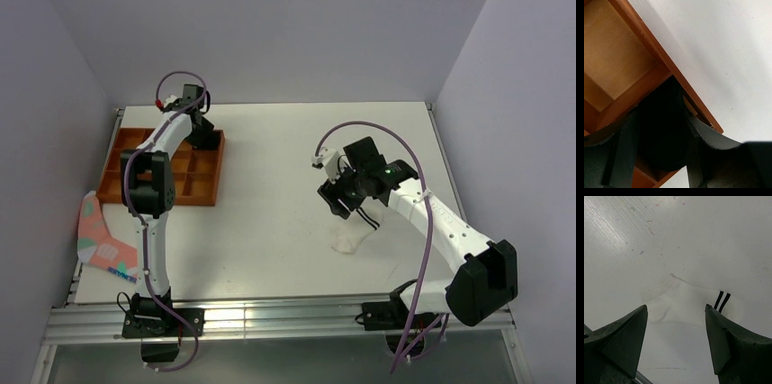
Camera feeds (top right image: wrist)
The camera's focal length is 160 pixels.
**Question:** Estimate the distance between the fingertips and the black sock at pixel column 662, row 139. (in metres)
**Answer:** The fingertips are 0.027 metres from the black sock at pixel column 662, row 139.

